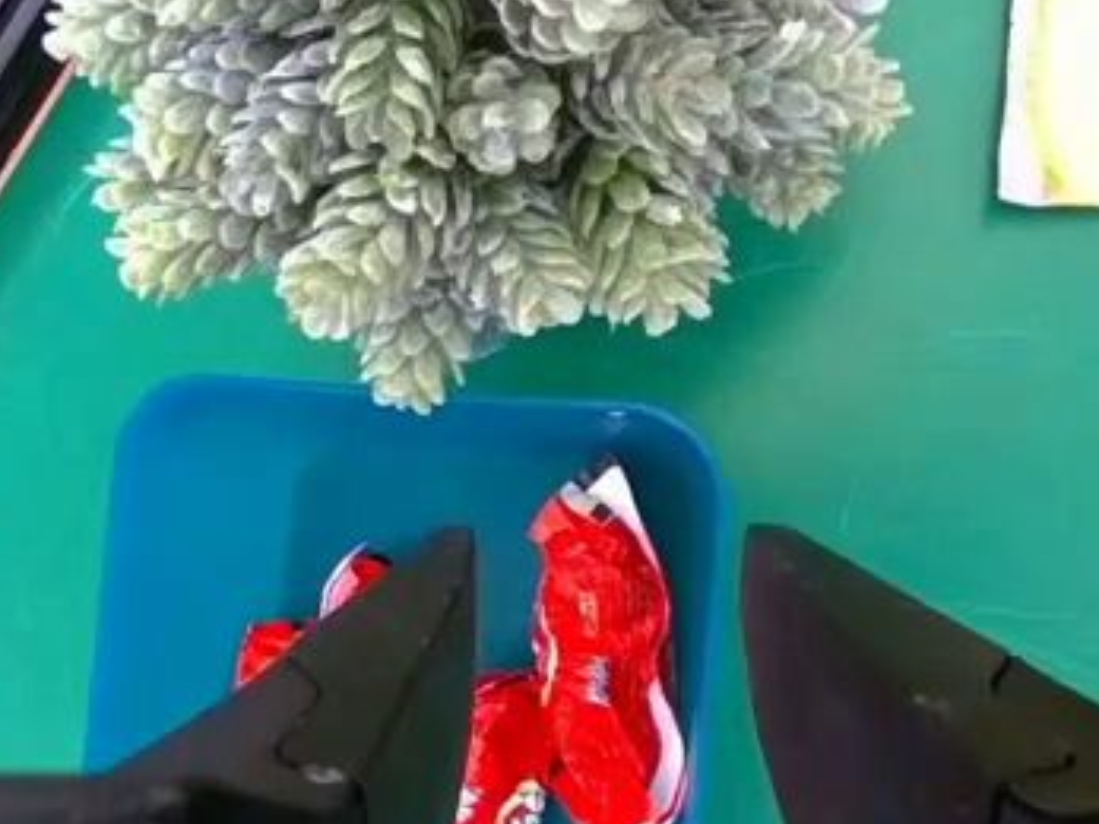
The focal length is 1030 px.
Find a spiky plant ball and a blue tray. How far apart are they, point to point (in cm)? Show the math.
Spiky plant ball: pixel (486, 55), depth ≈ 15.7 cm
Blue tray: pixel (169, 581), depth ≈ 23.1 cm
Gap across the image ≈ 11.7 cm
Depth gap = 23.1 - 15.7 = 7.4 cm
Distance = sqrt(gap across the image^2 + depth gap^2) = sqrt(11.7^2 + 7.4^2) = 13.8 cm
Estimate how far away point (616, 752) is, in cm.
22.5
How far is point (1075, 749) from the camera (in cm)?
6.0
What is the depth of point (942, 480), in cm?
23.6
